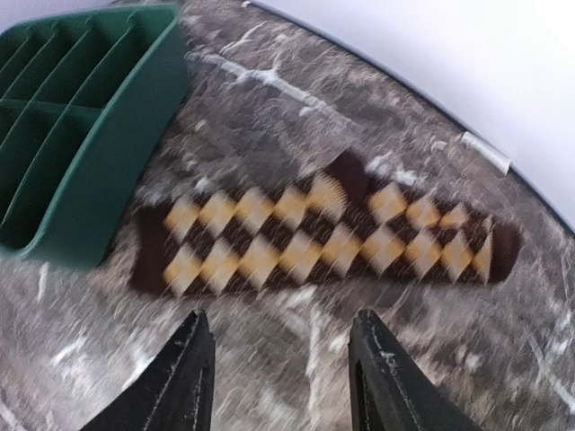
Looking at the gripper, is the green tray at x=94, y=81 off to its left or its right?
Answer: Left
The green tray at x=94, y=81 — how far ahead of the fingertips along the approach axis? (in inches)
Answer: Around 7.3 inches
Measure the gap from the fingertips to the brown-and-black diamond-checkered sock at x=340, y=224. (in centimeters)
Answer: Around 14.2 centimeters
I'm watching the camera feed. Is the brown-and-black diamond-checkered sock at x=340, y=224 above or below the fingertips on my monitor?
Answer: Above
